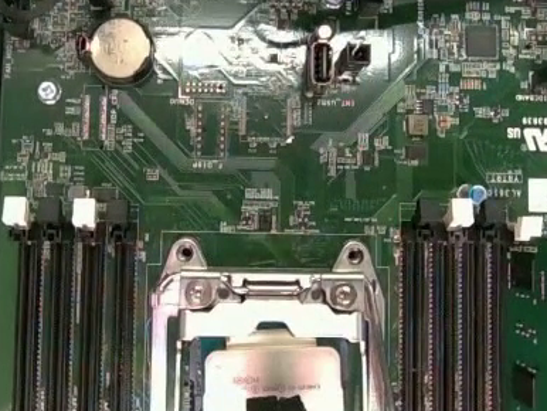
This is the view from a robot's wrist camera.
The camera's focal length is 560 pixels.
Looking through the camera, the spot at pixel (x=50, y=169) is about 181 millimetres away.
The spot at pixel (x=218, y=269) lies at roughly 182 millimetres from the camera.
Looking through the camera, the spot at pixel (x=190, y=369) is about 180 millimetres away.
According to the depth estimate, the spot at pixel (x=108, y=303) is 179 millimetres from the camera.
